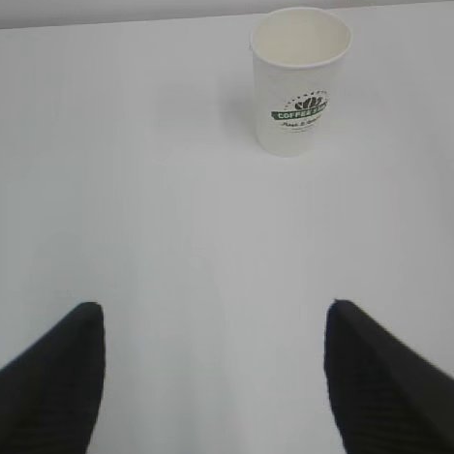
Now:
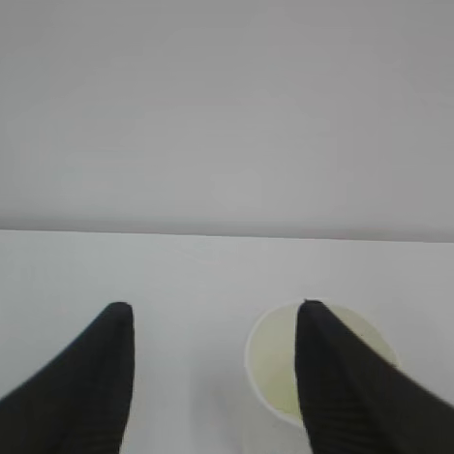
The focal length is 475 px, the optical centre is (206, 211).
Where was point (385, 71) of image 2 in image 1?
out of view
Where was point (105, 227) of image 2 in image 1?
[140, 19]
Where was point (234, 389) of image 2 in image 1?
[251, 105]
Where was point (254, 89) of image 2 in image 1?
out of view
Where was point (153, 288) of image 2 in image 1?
[186, 53]
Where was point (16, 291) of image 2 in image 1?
[86, 63]
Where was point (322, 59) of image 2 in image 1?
out of view
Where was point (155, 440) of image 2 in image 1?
[200, 134]
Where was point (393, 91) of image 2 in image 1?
out of view
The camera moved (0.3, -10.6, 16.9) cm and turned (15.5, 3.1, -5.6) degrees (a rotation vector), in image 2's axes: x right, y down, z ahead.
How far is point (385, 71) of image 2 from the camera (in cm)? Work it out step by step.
Same point in image 1: out of view, so can't triangulate
Estimated depth ≈ 40.9 cm
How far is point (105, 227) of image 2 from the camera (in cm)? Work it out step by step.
Same point in image 1: (140, 19)
Lens distortion: small
Without the rotation = (140, 19) rotated by (-15.5, -3.1, 5.6) degrees = (131, 150)
Parallax in y = 150 - 227 = -77 px
Pixels from centre = 150 - 211 = -61 px
Depth = (focal length * move down - pixels from centre * move ahead) / parallax = (475 * (-10.6) - (-61) * 16.9) / (-77) = (-5035 - (-1030.9)) / (-77) = -4004.1 / (-77) = 52.0 cm
